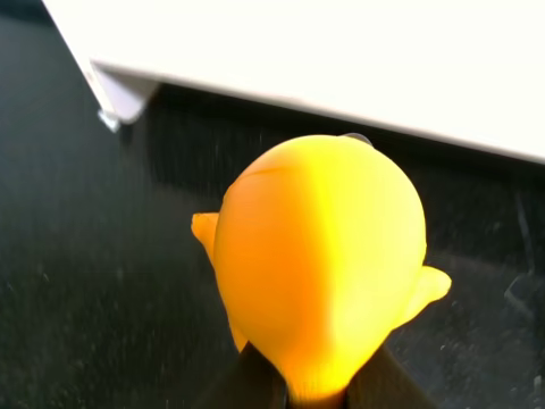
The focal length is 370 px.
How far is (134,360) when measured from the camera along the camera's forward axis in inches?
10.05

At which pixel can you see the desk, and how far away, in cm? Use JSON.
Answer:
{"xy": [50, 261], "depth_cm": 30.1}

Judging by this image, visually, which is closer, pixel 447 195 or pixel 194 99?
pixel 447 195

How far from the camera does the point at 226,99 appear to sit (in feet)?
1.324

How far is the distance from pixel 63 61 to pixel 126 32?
0.624 feet

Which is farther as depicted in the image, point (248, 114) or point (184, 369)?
point (248, 114)

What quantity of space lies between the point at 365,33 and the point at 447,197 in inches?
6.29

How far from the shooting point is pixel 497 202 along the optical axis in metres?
0.318

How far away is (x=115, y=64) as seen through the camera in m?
0.296

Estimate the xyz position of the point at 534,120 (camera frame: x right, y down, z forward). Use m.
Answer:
(0.180, -0.057, 0.241)

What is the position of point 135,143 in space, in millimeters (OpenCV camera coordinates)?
(-135, -60, 371)

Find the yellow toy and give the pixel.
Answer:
(323,261)

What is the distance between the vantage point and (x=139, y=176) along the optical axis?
348 millimetres

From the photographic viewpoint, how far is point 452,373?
24.3cm

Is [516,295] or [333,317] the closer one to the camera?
[333,317]

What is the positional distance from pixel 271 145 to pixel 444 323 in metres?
0.217

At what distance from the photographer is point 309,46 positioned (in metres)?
0.295

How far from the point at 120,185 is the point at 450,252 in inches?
11.53

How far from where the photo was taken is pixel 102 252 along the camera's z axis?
30.4 centimetres
